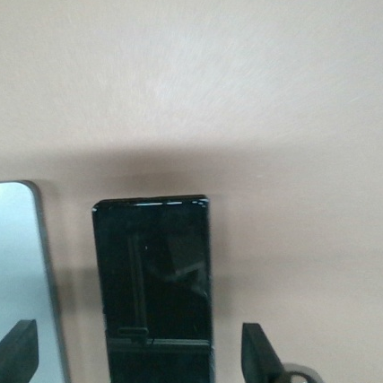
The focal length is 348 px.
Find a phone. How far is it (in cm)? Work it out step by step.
Location: (155, 301)
Edges: (104, 309), (211, 306)
Span in the image = sqrt((211 - 104)^2 + (309 - 306)^2) = 107 px
Actual span ≈ 6.8 cm
Distance = focal length * actual span / span in the image = 348 * 6.8 / 107 = 22.1 cm
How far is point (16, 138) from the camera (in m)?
0.214
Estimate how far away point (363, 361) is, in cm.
23.6
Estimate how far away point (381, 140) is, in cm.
20.4
